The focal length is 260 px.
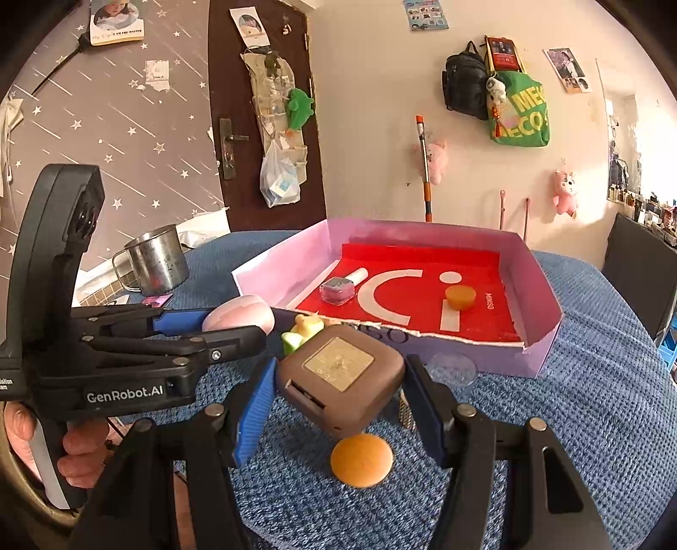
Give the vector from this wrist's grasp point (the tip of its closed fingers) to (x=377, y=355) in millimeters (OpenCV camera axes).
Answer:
(16, -9, -18)

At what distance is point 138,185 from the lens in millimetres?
528

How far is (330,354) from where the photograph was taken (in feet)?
0.372

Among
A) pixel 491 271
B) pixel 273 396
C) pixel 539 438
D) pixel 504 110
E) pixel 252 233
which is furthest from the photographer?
pixel 504 110

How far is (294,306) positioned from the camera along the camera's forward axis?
1.072 feet

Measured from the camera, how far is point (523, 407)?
15.5 centimetres

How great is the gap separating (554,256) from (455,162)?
97.6 centimetres

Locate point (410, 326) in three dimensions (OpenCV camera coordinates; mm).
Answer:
(76, 35, 267)

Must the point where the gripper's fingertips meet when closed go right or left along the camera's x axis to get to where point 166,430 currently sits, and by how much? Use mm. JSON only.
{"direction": "left", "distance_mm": 59}

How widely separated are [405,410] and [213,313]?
147 millimetres

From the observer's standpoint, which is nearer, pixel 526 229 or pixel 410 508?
pixel 410 508

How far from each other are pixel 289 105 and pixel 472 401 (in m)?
1.362

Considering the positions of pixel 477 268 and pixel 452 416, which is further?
pixel 477 268

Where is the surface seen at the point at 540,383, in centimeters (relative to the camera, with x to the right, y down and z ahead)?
(17.9, 8.0, 17.0)

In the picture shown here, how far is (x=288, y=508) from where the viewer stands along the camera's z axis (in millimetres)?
118

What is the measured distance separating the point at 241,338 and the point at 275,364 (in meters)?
0.038

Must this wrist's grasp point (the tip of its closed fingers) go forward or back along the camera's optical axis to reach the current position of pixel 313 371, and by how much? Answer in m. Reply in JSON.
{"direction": "back", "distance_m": 0.023}

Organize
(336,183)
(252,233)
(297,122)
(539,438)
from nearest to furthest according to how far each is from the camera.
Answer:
(539,438) → (252,233) → (297,122) → (336,183)

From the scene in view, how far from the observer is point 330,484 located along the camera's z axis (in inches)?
5.25

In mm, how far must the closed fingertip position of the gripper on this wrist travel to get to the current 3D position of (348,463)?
66

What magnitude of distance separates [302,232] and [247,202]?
30.32 inches

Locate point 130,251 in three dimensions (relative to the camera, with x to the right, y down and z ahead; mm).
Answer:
(-396, -79, 369)

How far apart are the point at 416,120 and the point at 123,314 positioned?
1.463 meters

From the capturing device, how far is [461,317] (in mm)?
267

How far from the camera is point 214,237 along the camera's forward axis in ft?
2.657

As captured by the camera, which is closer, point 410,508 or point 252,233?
point 410,508

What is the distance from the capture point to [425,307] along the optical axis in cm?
29.6
